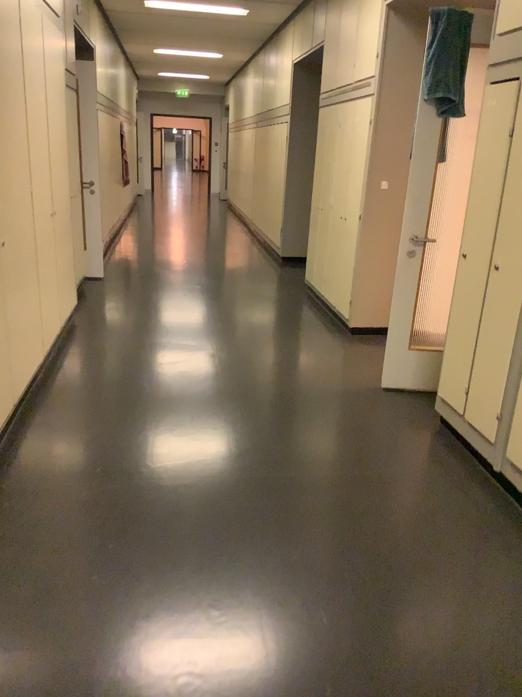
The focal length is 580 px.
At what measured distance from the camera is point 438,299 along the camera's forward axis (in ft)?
15.0

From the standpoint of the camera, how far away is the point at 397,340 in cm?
361

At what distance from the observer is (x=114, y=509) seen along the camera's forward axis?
93.4 inches

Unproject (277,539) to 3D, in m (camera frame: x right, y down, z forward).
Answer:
(0.07, 0.77, 2.25)

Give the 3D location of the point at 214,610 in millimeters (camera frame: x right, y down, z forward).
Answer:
(-147, 876, 1886)

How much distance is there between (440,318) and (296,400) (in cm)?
166

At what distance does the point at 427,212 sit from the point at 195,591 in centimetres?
252

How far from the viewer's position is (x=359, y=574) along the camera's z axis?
2.08 m

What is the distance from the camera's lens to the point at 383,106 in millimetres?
4316

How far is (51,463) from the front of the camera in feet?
8.77

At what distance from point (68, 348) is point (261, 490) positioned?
210cm

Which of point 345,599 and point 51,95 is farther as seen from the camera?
point 51,95

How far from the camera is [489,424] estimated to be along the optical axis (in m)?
2.66

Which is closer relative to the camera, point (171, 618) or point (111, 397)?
point (171, 618)

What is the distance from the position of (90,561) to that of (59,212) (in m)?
2.77

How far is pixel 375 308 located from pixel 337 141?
1.47m

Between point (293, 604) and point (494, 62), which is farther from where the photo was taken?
point (494, 62)

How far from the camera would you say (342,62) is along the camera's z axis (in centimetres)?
473

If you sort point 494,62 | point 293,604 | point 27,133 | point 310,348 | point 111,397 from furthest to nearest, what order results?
point 310,348, point 111,397, point 27,133, point 494,62, point 293,604

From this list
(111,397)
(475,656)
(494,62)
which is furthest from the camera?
(111,397)

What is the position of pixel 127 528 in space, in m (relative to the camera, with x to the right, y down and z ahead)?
(-0.52, 0.73, 2.26)

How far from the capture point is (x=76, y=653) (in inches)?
66.9

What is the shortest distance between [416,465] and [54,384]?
213cm
